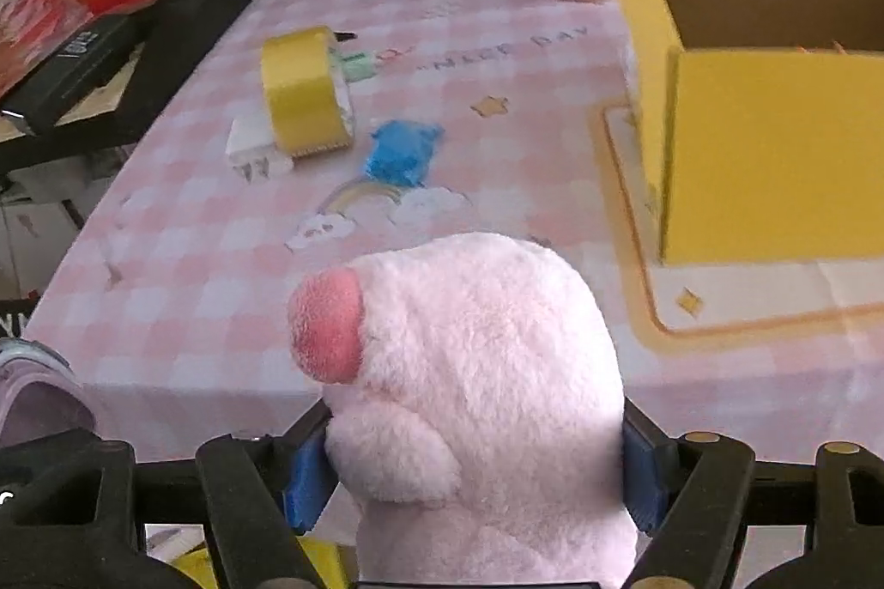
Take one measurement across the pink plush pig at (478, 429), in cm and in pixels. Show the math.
Real span ≈ 5.4 cm
Edges: (333, 464), (624, 396)
Span in the image = √((624 - 333)² + (464 - 396)²) = 299 px
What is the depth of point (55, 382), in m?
0.149
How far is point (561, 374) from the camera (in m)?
0.110
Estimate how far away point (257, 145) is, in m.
0.395
